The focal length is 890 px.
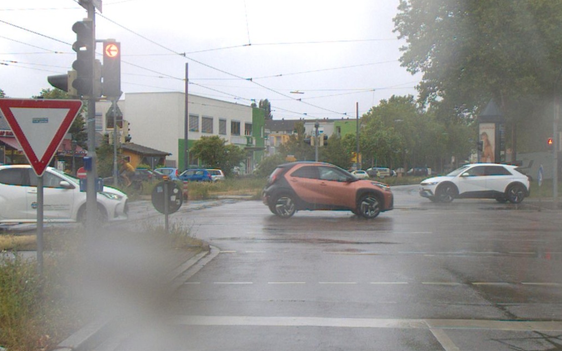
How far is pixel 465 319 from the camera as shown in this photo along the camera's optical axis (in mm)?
9017

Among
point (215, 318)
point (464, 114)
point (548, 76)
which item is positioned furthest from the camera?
point (464, 114)

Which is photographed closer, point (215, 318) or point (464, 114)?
point (215, 318)

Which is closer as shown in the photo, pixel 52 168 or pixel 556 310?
pixel 52 168

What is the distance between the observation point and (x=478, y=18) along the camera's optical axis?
53940 mm

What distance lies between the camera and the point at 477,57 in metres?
59.8

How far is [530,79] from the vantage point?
52.4 m

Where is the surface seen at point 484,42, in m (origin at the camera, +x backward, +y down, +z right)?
(-54.04, -7.69, 12.29)

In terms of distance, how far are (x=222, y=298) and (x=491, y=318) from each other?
121 inches

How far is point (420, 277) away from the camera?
41.2ft

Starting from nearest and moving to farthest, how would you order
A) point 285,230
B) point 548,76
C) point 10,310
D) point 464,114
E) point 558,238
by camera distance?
point 10,310, point 558,238, point 285,230, point 548,76, point 464,114

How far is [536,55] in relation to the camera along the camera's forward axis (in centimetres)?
5455

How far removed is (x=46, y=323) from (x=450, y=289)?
17.3 ft

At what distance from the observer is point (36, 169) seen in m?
8.81

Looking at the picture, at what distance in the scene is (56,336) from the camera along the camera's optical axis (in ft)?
24.2

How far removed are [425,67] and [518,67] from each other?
5.63m

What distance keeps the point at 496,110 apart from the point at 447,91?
12072 mm

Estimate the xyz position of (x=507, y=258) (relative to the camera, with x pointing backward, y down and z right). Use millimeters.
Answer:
(-15459, 1369, 3926)

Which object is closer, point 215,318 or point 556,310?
point 215,318

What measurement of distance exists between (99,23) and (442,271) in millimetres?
6609

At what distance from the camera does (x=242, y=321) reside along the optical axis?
8.94 m

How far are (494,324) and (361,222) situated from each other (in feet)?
48.7

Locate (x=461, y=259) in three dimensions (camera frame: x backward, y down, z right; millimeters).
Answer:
(-14773, 1332, 2985)
